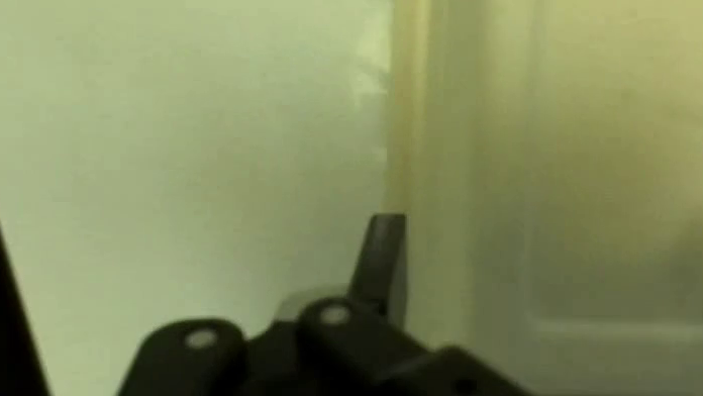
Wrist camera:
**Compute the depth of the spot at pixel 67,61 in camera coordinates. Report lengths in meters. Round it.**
I'd say 0.29 meters.

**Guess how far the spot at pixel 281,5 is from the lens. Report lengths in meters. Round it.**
The camera is 0.28 meters from the spot at pixel 281,5.

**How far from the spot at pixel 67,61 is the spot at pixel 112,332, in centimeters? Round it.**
Around 10 centimeters.

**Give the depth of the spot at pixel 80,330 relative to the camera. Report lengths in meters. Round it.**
Somewhere near 0.30 meters.

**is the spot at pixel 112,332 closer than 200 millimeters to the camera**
No.

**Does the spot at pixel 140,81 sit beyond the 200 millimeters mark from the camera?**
Yes.

